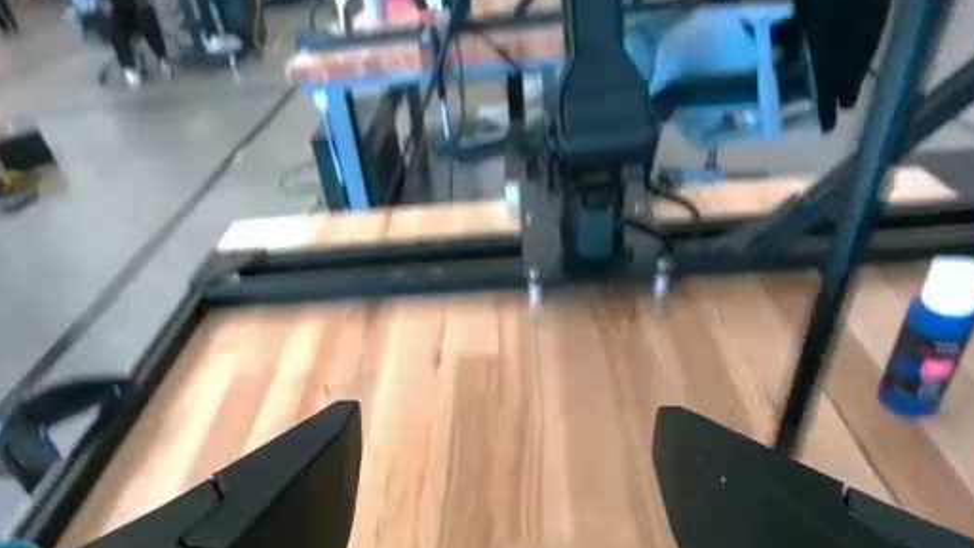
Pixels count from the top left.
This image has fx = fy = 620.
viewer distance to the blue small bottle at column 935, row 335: 351 millimeters
